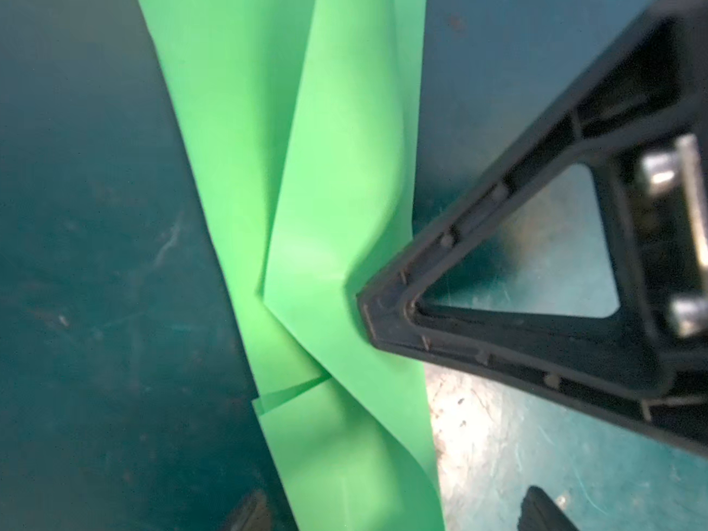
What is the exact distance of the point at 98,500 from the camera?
0.296 ft

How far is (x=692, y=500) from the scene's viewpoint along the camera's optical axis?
0.137 meters

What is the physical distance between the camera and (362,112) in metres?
0.095

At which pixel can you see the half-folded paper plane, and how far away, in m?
(346, 163), 0.098 m

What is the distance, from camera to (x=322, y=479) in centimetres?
10.0

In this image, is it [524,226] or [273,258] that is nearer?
[273,258]

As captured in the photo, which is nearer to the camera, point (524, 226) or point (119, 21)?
point (119, 21)

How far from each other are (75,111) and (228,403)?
0.248 feet

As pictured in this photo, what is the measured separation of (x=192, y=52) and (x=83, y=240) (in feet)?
0.167

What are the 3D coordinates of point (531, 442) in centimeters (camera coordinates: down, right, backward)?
(5.9, 6.3, -12.0)

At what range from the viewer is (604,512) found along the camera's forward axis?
125mm

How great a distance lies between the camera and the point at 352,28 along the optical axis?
0.296 ft

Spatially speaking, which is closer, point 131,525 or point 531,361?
point 531,361

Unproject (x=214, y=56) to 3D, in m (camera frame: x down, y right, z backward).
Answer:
(-0.050, -0.035, -0.102)

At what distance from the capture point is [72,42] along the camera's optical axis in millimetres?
97

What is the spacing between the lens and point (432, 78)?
120 mm

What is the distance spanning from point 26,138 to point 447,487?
141 mm
